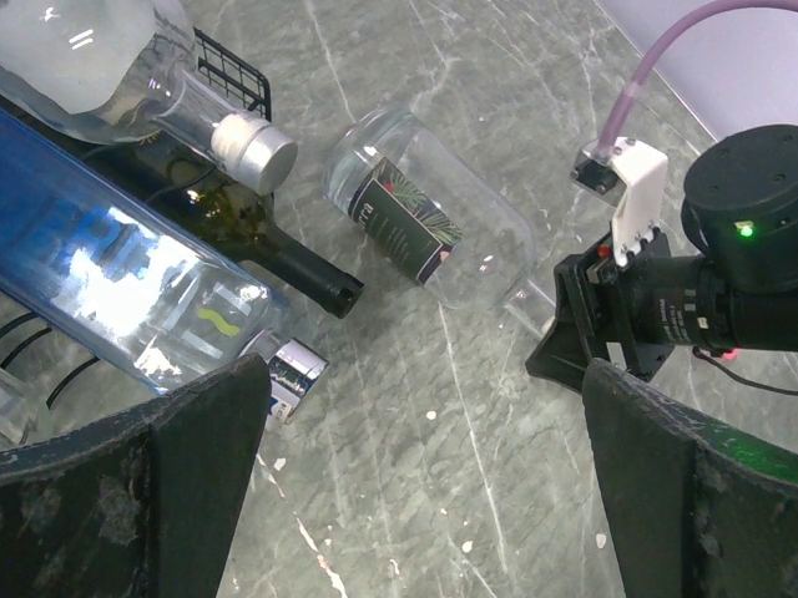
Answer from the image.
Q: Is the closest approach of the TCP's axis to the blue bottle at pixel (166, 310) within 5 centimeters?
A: no
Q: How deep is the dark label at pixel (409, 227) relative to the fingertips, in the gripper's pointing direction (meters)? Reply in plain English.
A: The axial distance from the jaws to the dark label at pixel (409, 227) is 0.196 meters.
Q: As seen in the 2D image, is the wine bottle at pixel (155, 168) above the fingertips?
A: Yes.
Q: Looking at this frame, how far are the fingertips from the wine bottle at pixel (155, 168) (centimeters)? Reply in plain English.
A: The wine bottle at pixel (155, 168) lies roughly 27.8 centimeters from the fingertips.
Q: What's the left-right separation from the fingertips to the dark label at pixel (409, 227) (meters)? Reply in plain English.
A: Seen from the wrist camera, the dark label at pixel (409, 227) is offset from the fingertips by 0.021 meters left.
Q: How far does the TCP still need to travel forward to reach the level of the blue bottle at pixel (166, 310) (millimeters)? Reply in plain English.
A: Along where the gripper points, the separation between its tips and the blue bottle at pixel (166, 310) is 51 millimeters.
